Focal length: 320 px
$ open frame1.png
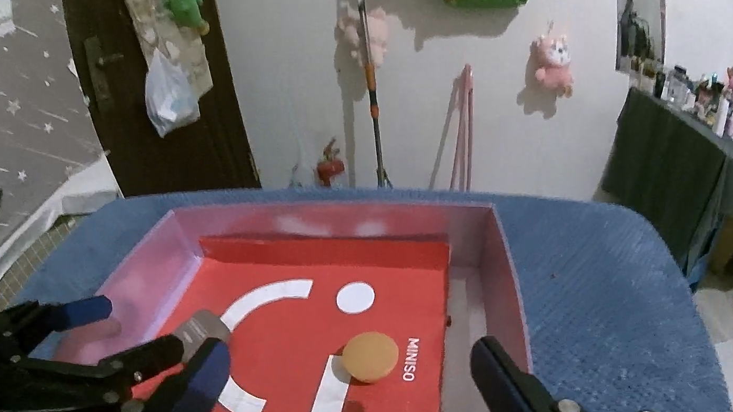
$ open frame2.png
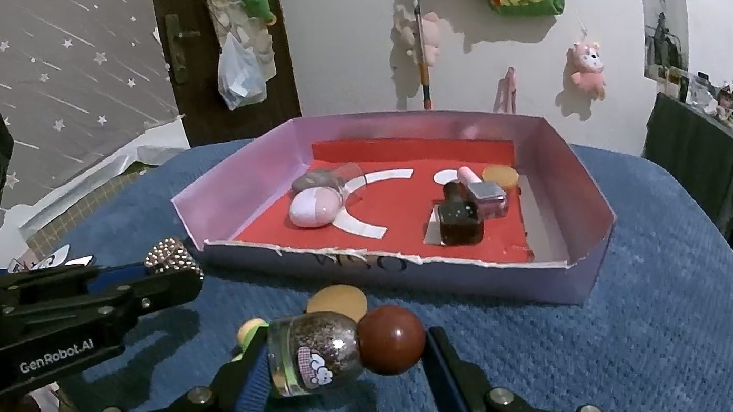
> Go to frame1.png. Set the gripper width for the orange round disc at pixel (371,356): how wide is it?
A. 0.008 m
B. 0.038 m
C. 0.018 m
B.
